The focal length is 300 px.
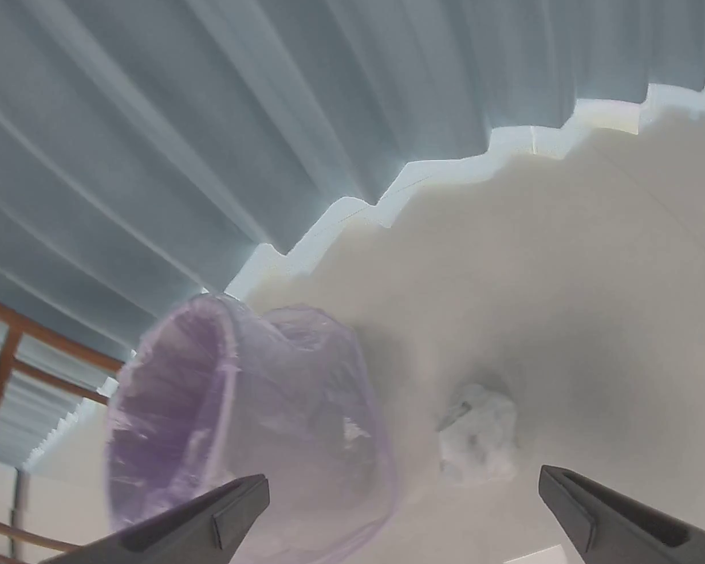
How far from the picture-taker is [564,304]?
0.314 metres

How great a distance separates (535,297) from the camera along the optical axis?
1.118ft

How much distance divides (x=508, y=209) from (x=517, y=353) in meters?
0.255

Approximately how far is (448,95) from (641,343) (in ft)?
1.531

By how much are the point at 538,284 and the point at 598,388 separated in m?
0.159

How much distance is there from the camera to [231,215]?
647 mm

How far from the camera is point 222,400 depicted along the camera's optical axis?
17.7 centimetres

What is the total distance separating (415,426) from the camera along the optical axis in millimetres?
330

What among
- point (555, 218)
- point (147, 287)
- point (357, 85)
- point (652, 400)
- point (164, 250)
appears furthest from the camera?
point (147, 287)

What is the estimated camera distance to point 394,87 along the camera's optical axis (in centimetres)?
48.4

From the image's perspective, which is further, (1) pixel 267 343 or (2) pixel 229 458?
(1) pixel 267 343

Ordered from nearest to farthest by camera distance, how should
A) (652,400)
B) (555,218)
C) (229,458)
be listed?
(229,458)
(652,400)
(555,218)

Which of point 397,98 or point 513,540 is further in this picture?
point 397,98

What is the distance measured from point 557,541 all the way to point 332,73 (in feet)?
2.228

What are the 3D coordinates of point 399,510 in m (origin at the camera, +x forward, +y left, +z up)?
(0.279, -0.046, -0.265)

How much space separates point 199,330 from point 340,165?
39.1cm

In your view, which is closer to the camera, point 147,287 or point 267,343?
point 267,343

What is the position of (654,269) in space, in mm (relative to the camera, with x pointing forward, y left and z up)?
(267, -386, 35)

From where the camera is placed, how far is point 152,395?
0.954 feet

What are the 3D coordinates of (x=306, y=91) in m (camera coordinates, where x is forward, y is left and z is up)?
(0.419, 0.077, 0.283)

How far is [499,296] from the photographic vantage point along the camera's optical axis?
37.2 cm

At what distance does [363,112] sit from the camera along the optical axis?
0.502 meters

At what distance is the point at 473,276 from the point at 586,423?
251mm
